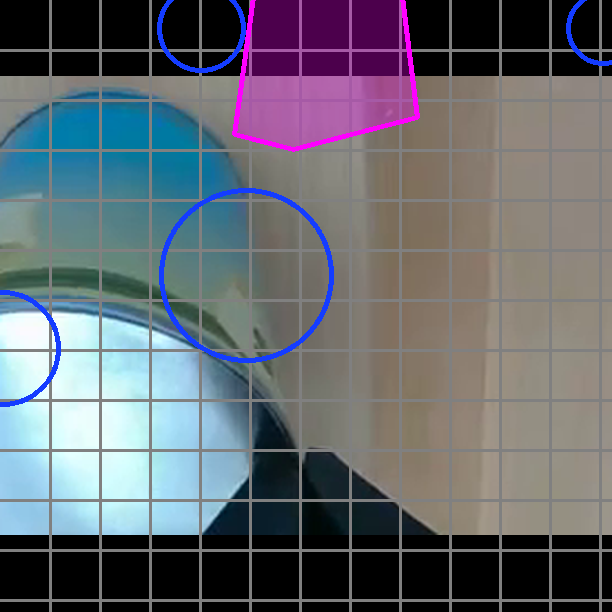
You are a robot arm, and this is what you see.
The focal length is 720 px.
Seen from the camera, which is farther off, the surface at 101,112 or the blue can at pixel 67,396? surface at 101,112
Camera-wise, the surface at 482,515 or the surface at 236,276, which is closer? surface at 236,276
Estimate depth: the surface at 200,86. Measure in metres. 0.188
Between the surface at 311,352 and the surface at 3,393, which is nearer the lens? surface at 3,393
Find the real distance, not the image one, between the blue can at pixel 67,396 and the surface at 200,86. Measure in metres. 0.109
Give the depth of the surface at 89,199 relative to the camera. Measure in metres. 0.117
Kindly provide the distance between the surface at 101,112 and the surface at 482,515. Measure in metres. 0.261
